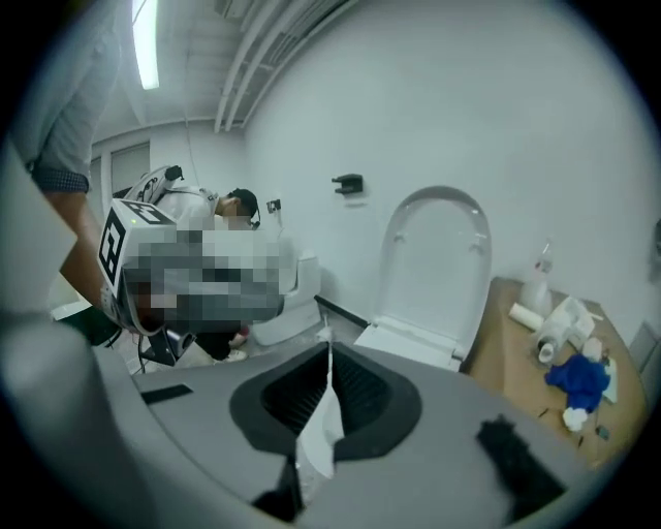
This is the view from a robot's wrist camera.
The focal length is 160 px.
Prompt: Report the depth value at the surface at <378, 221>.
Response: 0.860 meters.

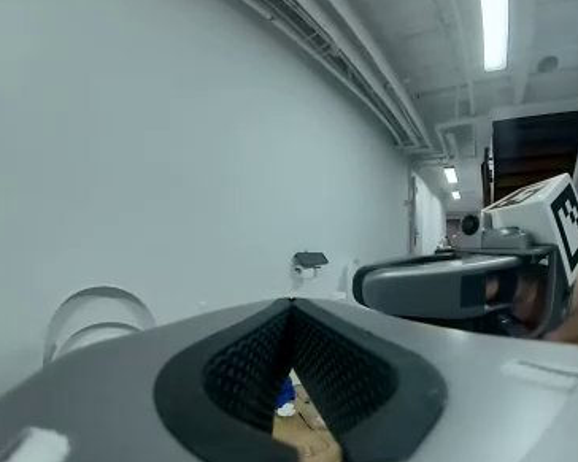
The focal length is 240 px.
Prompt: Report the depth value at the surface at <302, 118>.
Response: 1.522 meters.

